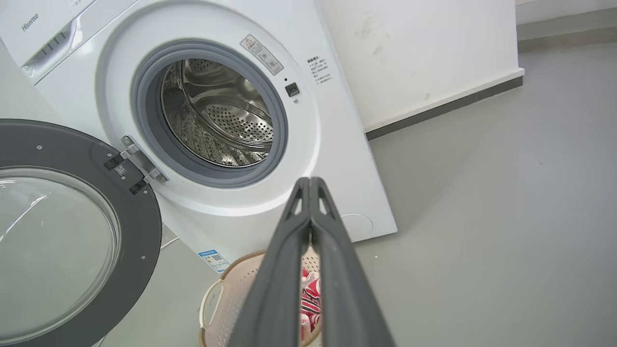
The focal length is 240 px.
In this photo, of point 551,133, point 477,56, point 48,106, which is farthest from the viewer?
point 477,56

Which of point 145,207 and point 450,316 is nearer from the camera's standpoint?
point 450,316

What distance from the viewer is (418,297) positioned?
0.523 m

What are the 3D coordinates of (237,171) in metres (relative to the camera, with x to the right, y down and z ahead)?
(-0.175, 0.002, 0.614)

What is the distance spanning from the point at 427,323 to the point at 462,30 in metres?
0.980

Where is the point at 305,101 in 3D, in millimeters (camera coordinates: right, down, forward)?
(0, -137, 472)

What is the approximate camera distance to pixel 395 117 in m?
1.066

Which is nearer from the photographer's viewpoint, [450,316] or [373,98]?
[450,316]

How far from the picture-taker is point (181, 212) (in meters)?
0.656

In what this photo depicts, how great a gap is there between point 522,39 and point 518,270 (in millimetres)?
1230

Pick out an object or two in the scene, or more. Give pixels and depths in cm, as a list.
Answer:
- door [145,226]: 55.4 cm

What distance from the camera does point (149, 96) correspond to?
511 mm

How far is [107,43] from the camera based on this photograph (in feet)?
1.383

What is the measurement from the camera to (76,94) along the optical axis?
1.562 feet

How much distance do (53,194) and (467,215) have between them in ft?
3.044

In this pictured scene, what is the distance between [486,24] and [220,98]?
1.016m

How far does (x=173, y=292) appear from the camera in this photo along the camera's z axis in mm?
900

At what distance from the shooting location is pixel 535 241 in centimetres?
50.0
